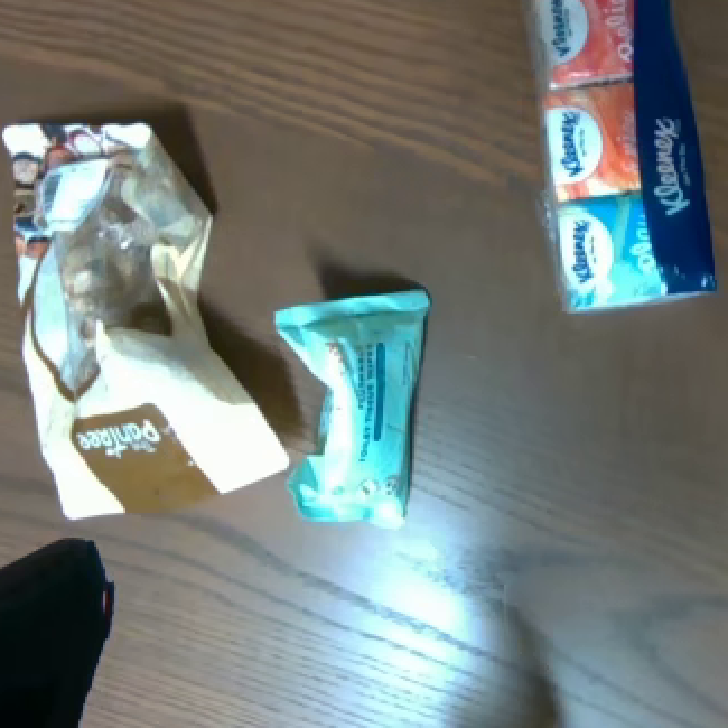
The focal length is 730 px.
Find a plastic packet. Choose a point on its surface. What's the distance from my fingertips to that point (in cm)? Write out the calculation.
Where the fingertips would meet: pixel (442, 582), depth ~ 9.5 cm
Plastic packet: pixel (628, 216), depth ~ 34.4 cm
Forward = object depth - fingertip depth = 34.4 - 9.5 = 24.9 cm
Right of the fingertips ~ 8.5 cm
Down from the fingertips ~ -8.5 cm
Distance = sqrt(forward**2 + right**2 + down**2) = sqrt(24.9**2 + 8.5**2 + (-8.5)**2) = 27.6 cm
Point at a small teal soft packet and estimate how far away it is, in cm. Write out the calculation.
Pixel: (352, 337)
Opposite edges: (352, 299), (352, 520)
Apparent size = 520 - 299 = 221 px
Real size ~ 11.7 cm
Depth = focal length * real size / apparent size = 730 * 11.7 / 221 = 38.6 cm
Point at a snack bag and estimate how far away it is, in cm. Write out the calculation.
Pixel: (155, 433)
Opposite edges: (61, 126), (180, 507)
Apparent size = sqrt((180 - 61)**2 + (507 - 126)**2) = 399 px
Real size ~ 22.6 cm
Depth = focal length * real size / apparent size = 730 * 22.6 / 399 = 41.3 cm
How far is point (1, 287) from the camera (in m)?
0.434
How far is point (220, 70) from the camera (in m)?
0.419
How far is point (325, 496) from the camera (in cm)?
37.3
